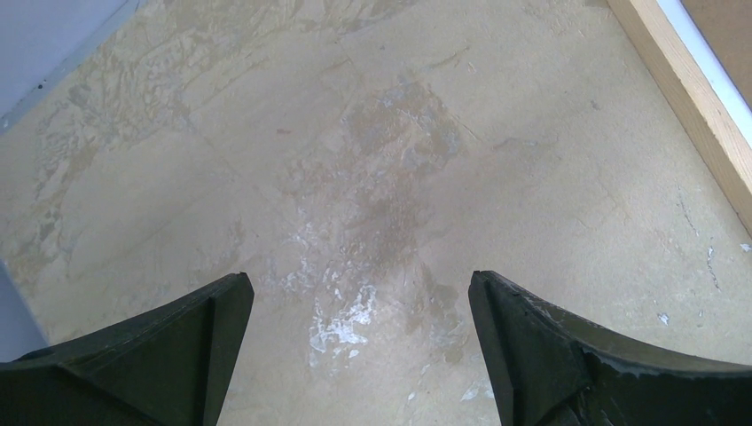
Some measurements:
Sideways move to line up with the light wooden moulding near [722, 145], please. [inches]
9.1 inches right.
Teleop check — nudging the hand 8 inches forward, would it still be short of the light wooden moulding near [722, 145]? True or false?
False.
